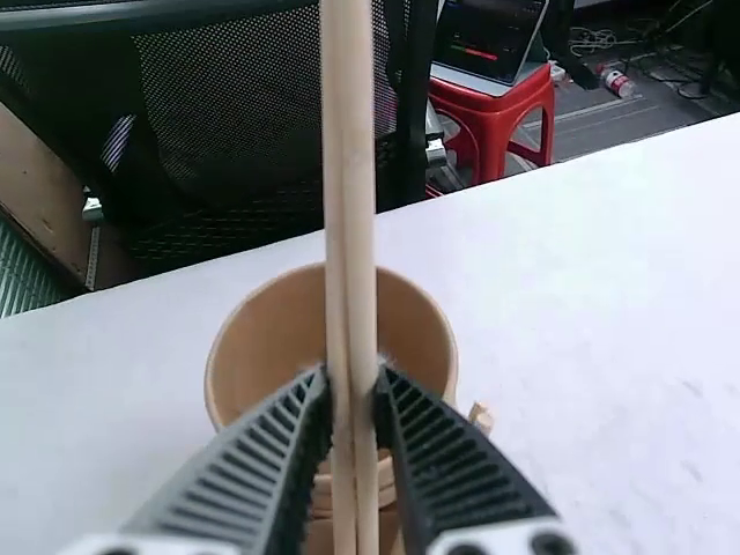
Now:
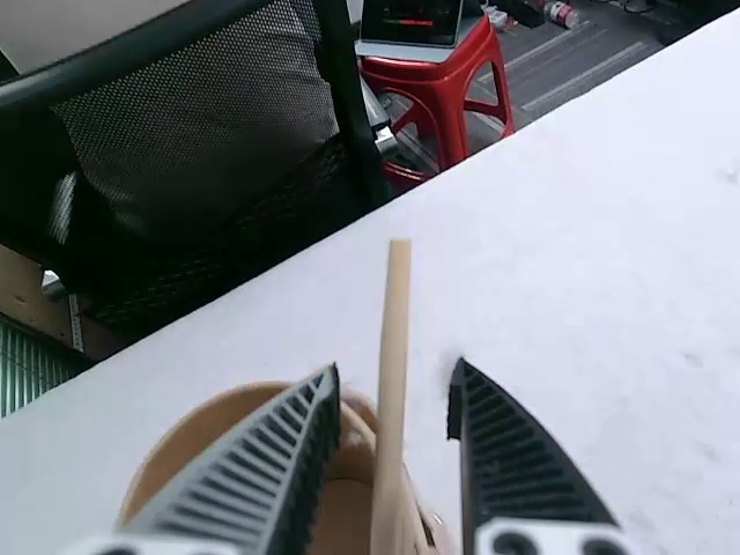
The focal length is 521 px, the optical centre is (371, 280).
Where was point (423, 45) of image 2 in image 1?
[483, 77]
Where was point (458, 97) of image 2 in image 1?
[505, 133]
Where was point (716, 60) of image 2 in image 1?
out of view
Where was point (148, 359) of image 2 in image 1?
[181, 287]
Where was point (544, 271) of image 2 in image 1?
[570, 285]
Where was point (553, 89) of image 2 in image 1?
[593, 150]
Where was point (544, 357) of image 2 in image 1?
[556, 360]
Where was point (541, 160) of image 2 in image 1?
[587, 189]
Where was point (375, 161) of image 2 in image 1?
[421, 165]
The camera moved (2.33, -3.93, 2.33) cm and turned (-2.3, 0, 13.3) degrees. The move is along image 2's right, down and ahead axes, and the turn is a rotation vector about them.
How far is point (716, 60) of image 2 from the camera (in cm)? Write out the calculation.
Match in image 1: out of view, so can't triangulate
Estimated depth ≈ 43.3 cm
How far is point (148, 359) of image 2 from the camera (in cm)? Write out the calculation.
Match in image 1: (181, 287)
Lens distortion: small
Corrected for the turn = (181, 287) rotated by (2.3, 0, -13.3) degrees = (186, 310)
Disparity in y = 310 − 359 = -49 px
Pixels from centre = 310 − 280 = 30 px
Depth = (focal length × move down − pixels from centre × move ahead) ÷ disparity = (521 × (-3.93) − 30 × 2.33) ÷ (-49) = (-2047.53 − 69.9) ÷ (-49) = -2117.43 ÷ (-49) = 43.2 cm
